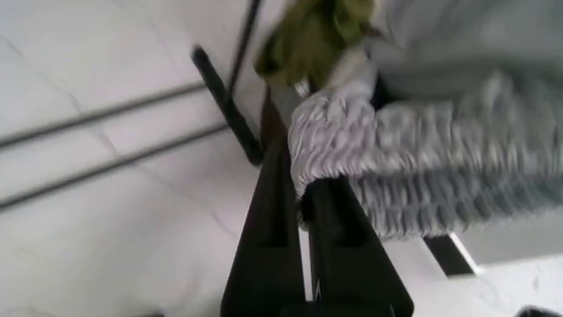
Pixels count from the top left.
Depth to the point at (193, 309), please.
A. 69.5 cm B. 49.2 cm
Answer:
A
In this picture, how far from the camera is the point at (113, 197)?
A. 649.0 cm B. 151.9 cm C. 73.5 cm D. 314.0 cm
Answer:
C
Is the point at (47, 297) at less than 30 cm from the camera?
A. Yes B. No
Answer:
B
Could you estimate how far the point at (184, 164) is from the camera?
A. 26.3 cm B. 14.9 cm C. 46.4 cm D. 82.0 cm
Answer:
D
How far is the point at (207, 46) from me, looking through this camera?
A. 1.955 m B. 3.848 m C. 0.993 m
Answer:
C
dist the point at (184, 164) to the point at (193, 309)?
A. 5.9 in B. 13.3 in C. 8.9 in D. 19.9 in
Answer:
B
